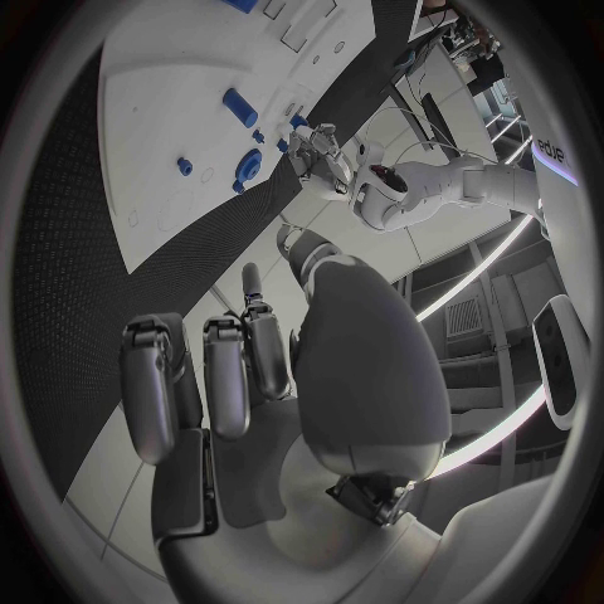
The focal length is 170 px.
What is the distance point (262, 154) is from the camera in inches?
11.71

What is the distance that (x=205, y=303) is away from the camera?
1124 mm

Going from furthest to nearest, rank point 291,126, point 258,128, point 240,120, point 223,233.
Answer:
point 223,233
point 291,126
point 258,128
point 240,120

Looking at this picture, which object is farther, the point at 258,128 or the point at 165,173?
the point at 258,128

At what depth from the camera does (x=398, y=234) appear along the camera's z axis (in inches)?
48.10

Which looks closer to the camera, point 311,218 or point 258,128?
point 258,128

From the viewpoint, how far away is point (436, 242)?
3.798ft

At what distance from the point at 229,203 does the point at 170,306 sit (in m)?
0.327

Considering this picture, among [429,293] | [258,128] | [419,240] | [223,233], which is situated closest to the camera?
[258,128]

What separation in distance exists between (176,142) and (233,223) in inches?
15.27

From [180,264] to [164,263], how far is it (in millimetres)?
75

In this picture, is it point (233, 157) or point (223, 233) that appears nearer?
point (233, 157)

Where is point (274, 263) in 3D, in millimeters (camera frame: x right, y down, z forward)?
(-172, -230, 1278)

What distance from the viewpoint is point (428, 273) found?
2368 mm

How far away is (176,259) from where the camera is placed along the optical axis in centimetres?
31.7

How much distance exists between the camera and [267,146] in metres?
0.287

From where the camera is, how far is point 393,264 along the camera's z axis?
136.4 cm

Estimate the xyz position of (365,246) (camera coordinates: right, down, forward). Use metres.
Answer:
(0.593, -0.385, 1.380)

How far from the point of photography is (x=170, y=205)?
17.9 centimetres

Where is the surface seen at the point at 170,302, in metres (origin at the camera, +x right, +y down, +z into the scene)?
(-0.387, 0.004, 0.433)

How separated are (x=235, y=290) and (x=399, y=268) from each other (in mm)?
1402

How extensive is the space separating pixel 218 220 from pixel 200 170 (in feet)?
0.671

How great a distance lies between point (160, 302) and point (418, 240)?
5.581 feet
